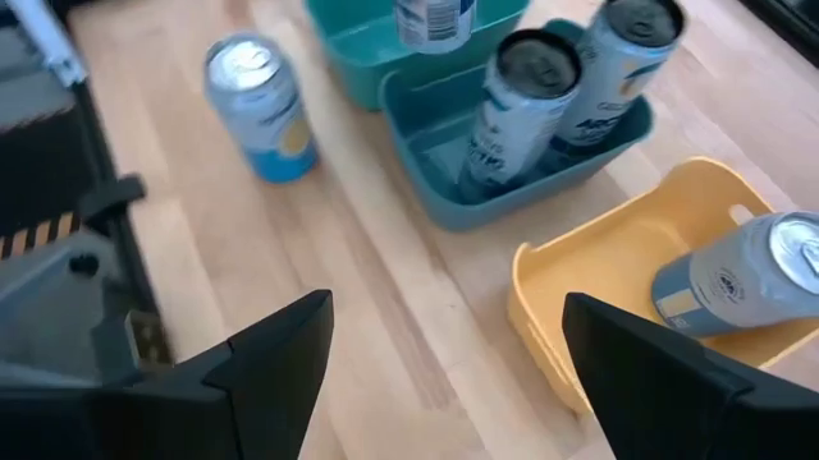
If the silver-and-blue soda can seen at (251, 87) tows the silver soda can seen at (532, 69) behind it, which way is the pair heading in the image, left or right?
left
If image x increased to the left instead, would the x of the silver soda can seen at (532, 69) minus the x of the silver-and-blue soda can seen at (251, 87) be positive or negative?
negative
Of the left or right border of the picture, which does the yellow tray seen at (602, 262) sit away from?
left
